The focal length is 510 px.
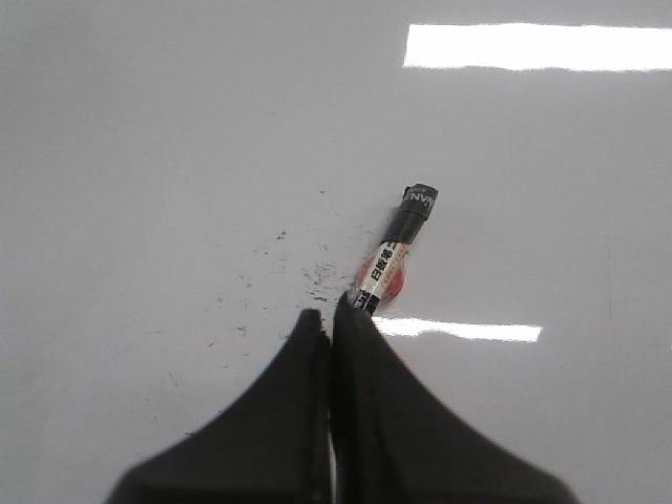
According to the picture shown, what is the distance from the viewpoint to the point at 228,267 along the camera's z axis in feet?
1.13

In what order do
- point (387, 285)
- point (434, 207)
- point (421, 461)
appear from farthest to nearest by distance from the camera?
point (434, 207) → point (387, 285) → point (421, 461)

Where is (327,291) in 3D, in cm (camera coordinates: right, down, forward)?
(-0.7, 4.2, 34.3)

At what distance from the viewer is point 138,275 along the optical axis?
344 mm

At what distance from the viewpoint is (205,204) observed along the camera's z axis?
35.6 cm

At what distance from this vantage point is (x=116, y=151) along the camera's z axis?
0.36 m

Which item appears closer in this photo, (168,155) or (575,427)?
(575,427)

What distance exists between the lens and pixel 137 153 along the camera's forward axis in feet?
1.20

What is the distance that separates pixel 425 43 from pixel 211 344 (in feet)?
0.87

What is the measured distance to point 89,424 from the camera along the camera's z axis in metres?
0.32

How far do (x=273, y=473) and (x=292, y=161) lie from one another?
12.42 inches

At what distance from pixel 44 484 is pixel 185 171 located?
0.21 meters

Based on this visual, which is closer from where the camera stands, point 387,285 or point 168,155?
point 387,285

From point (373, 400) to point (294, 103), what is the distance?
1.047 feet

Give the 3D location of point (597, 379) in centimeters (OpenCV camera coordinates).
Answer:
(16.6, 9.6, 33.1)

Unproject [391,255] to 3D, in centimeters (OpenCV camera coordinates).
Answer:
(3.4, 1.7, 32.3)

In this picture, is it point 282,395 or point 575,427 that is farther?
point 575,427

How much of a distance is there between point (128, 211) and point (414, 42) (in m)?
0.24

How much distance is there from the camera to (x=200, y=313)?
33.8cm

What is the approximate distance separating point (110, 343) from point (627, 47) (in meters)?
0.42

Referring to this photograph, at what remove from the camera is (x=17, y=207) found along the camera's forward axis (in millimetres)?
355

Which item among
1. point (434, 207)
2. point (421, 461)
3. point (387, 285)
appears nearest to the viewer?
point (421, 461)

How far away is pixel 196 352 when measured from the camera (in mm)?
332
